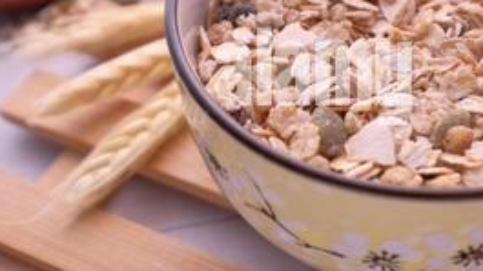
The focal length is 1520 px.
Query: Determine the physical width of the wheat stalk at [99, 31]. (Unit: centimetres)
Result: About 1.2 cm
Query: Estimate the distance that separates the ceramic bowl at [429, 215] and the bowl rim at [440, 191]. (Unit: centimetres)
Result: About 0.7 cm
Query: What is the depth value of the ceramic bowl at [429, 215]? (Unit: centimetres)
Result: About 31.2 cm
